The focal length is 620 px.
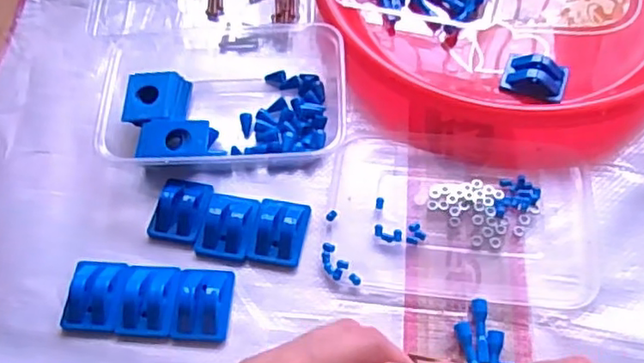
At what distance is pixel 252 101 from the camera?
47.0cm

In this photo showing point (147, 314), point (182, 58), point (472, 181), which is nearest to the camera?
point (147, 314)

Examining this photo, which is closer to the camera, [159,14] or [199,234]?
[199,234]

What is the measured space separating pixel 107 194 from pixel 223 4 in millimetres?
195

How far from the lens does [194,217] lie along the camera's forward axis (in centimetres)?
40.7

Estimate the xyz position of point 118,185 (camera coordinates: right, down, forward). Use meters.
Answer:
(-0.143, 0.003, 0.438)

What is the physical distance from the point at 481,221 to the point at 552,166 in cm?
6.9

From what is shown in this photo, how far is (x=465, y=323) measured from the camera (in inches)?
14.39

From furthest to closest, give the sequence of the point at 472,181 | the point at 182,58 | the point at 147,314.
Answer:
1. the point at 182,58
2. the point at 472,181
3. the point at 147,314

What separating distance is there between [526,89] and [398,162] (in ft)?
0.365

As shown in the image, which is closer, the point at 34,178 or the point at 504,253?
the point at 504,253

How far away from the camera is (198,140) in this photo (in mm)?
425

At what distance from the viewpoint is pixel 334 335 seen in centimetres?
28.2

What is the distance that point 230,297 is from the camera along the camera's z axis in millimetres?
387

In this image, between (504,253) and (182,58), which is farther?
(182,58)

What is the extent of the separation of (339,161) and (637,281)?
0.203 metres

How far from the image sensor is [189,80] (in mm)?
487

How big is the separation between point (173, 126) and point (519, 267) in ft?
0.813

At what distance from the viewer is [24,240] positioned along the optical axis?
412 mm

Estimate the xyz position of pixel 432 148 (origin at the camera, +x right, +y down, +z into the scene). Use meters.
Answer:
(0.078, -0.023, 0.439)

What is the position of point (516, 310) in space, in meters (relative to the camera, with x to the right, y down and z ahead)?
(0.117, 0.078, 0.375)

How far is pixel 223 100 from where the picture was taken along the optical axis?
474mm

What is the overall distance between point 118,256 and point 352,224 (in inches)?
6.07
